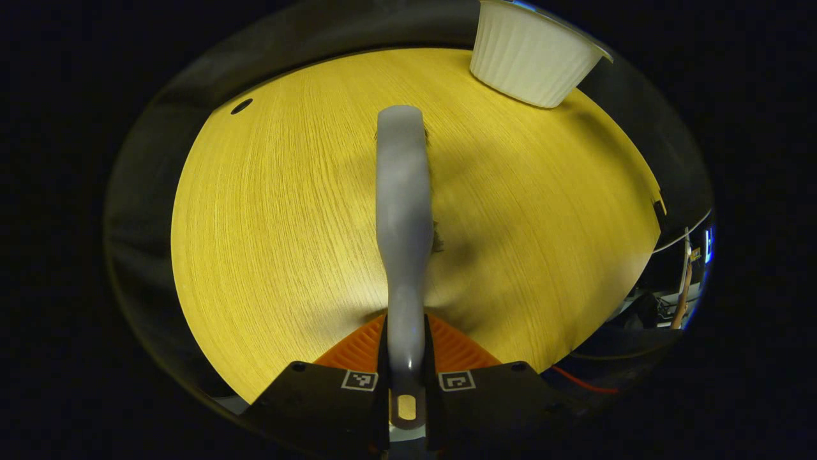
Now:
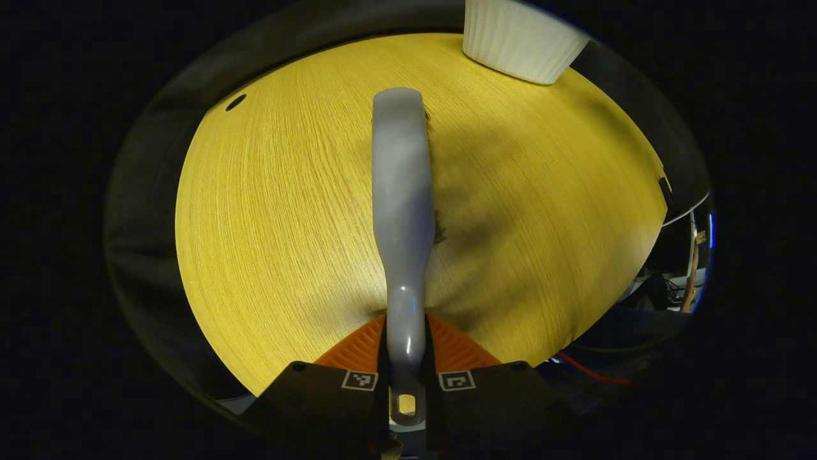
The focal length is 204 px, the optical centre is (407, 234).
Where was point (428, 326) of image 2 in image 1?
on the gripper
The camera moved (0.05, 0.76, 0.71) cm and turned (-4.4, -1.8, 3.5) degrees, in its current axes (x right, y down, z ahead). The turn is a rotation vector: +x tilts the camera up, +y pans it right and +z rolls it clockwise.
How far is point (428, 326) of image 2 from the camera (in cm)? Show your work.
Match in image 1: it moves with the camera, so can't triangulate
Depth ≈ 11.4 cm
